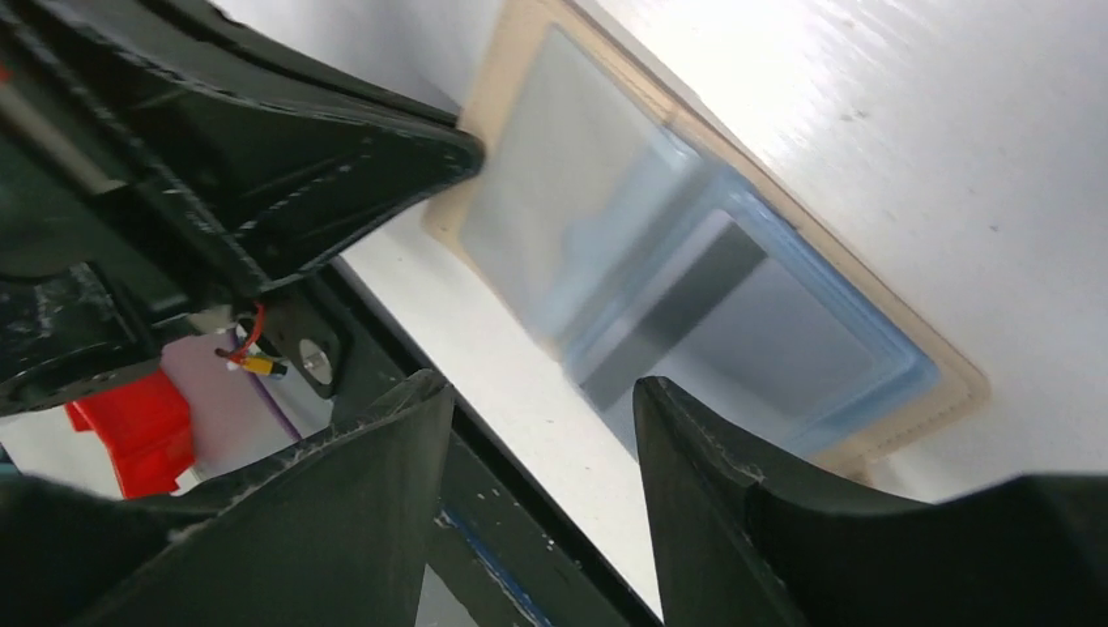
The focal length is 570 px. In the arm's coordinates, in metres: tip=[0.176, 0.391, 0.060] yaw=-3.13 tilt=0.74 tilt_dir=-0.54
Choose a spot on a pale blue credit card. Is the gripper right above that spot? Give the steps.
Pale blue credit card: at (681, 280)
Where the gripper would land: (630, 312)
Gap right in the picture ≈ 0.015 m
Gap up in the picture ≈ 0.016 m
Picture right, in the arm's axes = (cos(yaw), sin(yaw)) = (cos(-3.13), sin(-3.13)) = (-1.000, -0.012)
Picture up, in the arm's axes = (-sin(yaw), cos(yaw)) = (0.012, -1.000)
Move = gap right × picture right + gap up × picture up = 0.015 × (-1.000, -0.012) + 0.016 × (0.012, -1.000) = (-0.015, -0.016) m
New position = tip + move = (0.176, 0.391) + (-0.015, -0.016) = (0.161, 0.375) m
Distance to move = √((-0.015)² + (-0.016)²) = 0.022 m
Lined up (within 0.02 m)? 0.022 ≥ 0.02, so no
